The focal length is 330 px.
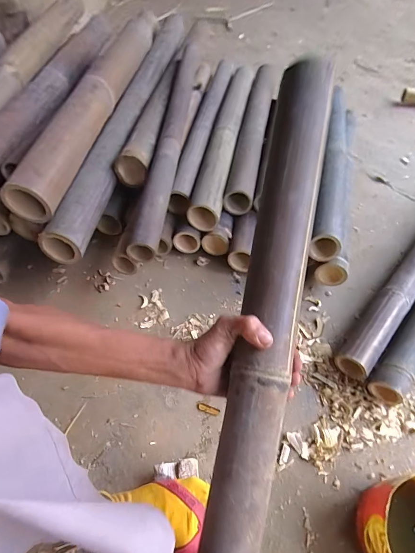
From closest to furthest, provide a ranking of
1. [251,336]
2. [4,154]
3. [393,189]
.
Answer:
[251,336]
[4,154]
[393,189]

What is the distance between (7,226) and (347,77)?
3.670ft

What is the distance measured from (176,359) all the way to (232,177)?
0.498m

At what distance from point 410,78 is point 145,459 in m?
1.396

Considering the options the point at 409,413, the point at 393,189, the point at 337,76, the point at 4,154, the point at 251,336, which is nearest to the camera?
the point at 251,336

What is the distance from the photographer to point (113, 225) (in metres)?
0.751

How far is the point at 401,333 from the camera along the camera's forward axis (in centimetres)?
55.3

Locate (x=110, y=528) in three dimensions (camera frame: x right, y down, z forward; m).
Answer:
(-0.063, 0.164, 0.185)

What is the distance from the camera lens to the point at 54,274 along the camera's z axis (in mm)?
722

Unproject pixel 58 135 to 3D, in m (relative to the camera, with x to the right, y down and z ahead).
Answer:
(-0.266, -0.240, 0.637)

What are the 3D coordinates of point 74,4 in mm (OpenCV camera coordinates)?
(-379, -751, 1085)

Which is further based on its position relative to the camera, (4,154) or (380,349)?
(4,154)

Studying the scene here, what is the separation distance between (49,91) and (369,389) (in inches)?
38.40

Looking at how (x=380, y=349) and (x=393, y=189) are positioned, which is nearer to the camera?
(x=380, y=349)

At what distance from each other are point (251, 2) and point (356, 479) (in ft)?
5.748

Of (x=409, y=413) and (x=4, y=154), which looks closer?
(x=409, y=413)

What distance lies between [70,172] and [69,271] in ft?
0.669

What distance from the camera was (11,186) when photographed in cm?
56.0

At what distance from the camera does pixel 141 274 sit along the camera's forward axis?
71.5 cm

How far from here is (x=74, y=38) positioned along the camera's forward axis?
3.860 feet

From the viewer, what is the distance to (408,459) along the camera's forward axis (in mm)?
473

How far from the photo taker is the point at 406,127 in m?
1.019

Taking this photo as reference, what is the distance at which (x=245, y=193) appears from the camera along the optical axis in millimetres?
690
